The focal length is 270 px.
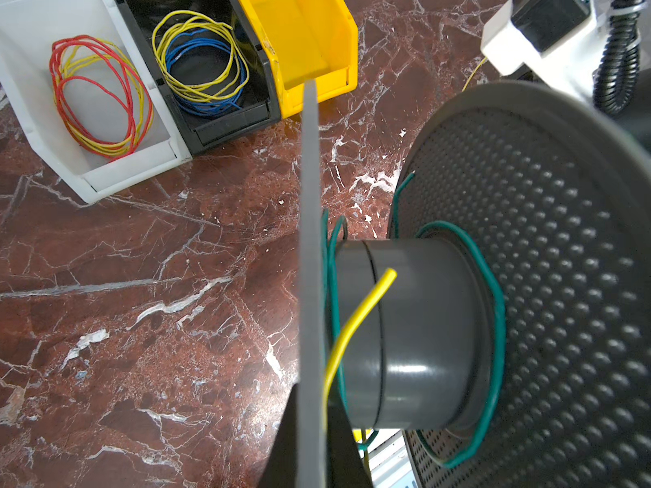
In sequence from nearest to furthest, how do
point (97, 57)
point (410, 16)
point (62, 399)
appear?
point (62, 399) < point (97, 57) < point (410, 16)

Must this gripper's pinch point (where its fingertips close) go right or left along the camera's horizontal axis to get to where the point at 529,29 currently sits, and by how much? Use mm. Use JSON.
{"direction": "right", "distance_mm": 126}

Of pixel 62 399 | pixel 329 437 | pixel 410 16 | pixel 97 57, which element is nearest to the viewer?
pixel 329 437

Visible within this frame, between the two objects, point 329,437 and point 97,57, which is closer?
point 329,437

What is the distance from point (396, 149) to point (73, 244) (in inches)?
17.36

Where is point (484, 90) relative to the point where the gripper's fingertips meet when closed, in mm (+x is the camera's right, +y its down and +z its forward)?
(62, -103, 8)

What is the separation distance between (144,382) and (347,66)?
1.479 ft

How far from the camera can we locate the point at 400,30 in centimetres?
45.3

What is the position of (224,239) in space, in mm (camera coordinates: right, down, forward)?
(-131, -6, 350)

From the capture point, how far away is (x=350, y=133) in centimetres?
41.0

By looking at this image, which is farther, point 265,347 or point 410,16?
point 410,16

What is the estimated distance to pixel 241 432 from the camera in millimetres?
331

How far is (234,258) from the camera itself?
35.1cm

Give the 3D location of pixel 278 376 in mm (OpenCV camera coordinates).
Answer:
(-60, 158, 348)

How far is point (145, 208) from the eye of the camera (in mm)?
331

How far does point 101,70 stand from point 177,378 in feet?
1.19

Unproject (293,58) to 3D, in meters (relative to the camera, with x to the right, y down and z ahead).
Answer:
(-0.047, -0.253, 0.397)

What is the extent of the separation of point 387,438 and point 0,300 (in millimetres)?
483

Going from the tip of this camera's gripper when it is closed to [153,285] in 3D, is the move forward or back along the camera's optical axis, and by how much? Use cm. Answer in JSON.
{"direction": "forward", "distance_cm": 23.0}

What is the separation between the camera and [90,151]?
316 mm

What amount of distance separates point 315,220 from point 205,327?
31.7 cm

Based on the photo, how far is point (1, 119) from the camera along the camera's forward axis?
0.30 m

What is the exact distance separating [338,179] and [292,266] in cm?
13.6

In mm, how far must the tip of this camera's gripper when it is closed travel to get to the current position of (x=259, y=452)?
314

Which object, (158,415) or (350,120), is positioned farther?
(350,120)

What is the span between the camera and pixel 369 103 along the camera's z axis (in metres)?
0.42

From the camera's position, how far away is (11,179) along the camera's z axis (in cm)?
29.9
